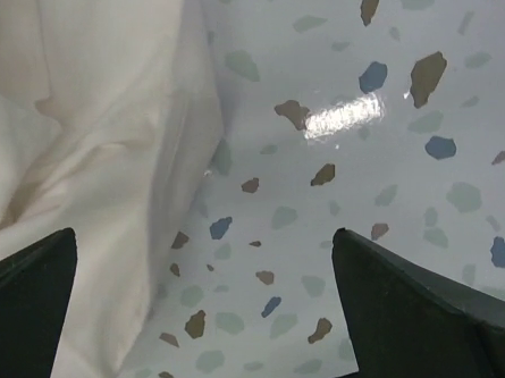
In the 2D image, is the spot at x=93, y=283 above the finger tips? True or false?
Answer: false
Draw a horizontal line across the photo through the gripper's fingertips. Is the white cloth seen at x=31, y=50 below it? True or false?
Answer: false
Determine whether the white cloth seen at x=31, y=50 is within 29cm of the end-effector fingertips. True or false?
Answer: true
